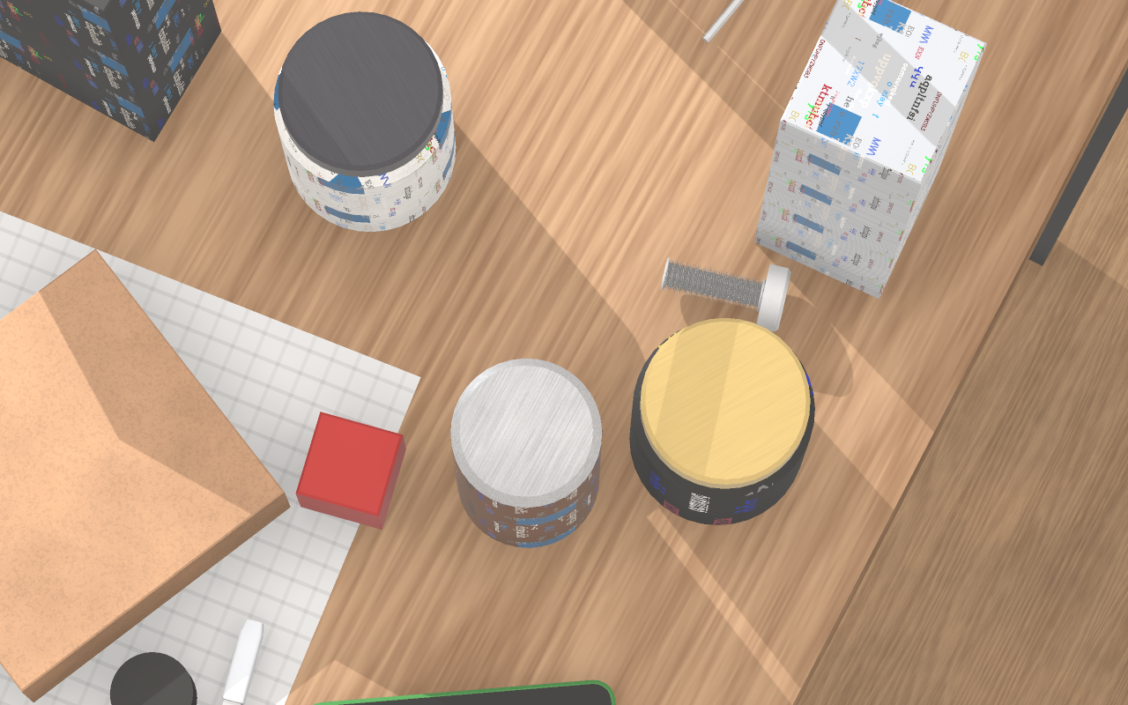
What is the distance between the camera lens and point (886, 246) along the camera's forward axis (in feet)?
5.745

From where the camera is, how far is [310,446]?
5.884 feet

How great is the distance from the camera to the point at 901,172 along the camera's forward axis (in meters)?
1.633

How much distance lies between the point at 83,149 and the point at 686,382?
0.326 m

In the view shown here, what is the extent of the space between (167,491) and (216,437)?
0.033m

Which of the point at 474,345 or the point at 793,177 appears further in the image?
the point at 474,345

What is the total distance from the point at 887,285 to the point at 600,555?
0.611 ft

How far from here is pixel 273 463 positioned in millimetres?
1831

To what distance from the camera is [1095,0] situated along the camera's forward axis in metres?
1.877

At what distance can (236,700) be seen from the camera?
1798 millimetres

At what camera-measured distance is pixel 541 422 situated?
1711mm

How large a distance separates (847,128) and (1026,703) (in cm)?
88.0

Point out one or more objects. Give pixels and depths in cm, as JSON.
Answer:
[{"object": "can", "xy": [527, 452], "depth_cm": 170.8}]

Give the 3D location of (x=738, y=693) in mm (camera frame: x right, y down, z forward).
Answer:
(80, 157, 1810)

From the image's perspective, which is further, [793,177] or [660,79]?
[660,79]

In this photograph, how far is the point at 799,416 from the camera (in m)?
1.735

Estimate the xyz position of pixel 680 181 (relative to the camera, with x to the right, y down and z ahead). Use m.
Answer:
(0.055, -0.081, 1.859)
